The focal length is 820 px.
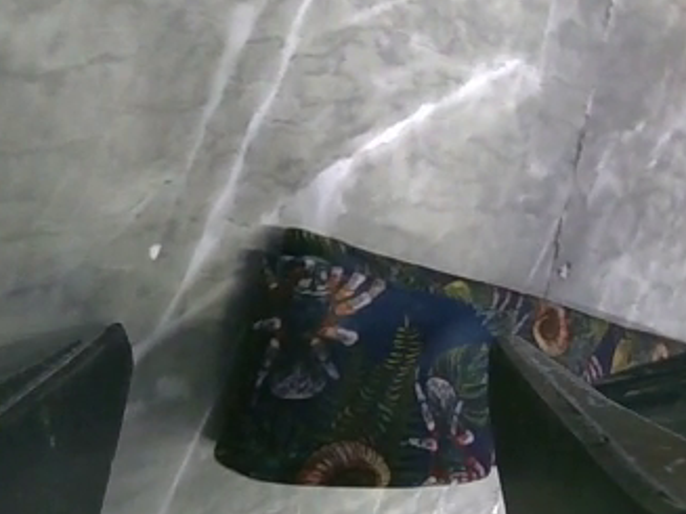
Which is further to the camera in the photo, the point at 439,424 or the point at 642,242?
the point at 642,242

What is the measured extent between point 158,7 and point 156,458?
0.289ft

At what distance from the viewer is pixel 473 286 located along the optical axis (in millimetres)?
221

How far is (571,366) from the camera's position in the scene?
0.884ft

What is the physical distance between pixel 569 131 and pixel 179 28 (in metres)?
0.152

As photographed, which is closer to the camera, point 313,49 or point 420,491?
point 313,49

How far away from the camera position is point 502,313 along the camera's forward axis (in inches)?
9.09

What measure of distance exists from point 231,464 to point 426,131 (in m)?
0.096

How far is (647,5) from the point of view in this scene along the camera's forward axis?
285 millimetres

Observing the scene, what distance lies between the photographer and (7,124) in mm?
131

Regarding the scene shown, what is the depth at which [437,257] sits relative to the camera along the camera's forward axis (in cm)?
22.3

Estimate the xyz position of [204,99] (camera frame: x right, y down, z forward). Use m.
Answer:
(-0.027, -0.030, 0.158)

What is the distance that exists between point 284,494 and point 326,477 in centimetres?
4.2

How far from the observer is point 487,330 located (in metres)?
0.187

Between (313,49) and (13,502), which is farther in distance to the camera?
(313,49)

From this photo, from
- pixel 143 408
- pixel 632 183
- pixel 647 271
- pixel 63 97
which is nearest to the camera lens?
pixel 63 97

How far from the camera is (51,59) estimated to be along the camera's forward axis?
134 mm

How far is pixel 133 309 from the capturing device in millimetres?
155

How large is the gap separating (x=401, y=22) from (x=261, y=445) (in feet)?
0.338

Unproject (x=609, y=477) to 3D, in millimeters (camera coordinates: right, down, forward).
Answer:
(27, 23, 84)

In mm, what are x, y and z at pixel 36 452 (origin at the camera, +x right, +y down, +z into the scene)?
(-40, 26, 107)

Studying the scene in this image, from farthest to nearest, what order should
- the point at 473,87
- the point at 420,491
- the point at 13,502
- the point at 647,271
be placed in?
the point at 647,271 → the point at 420,491 → the point at 473,87 → the point at 13,502

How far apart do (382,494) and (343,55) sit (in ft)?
0.391
